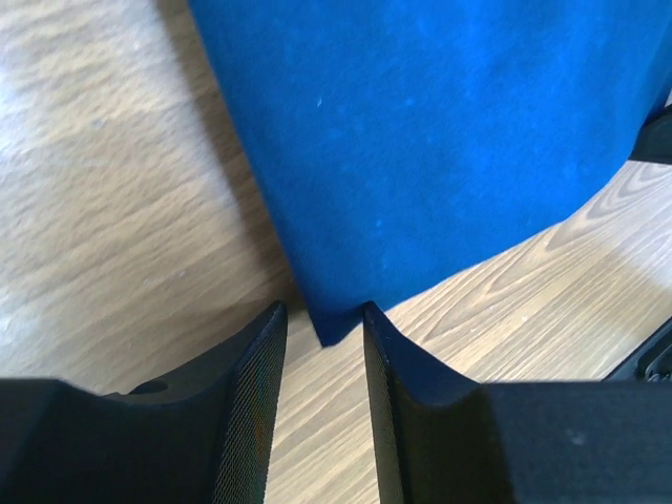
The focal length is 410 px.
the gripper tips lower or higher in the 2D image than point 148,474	Higher.
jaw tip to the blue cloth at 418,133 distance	7.1 cm.
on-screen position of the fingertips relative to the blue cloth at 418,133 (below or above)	Below.
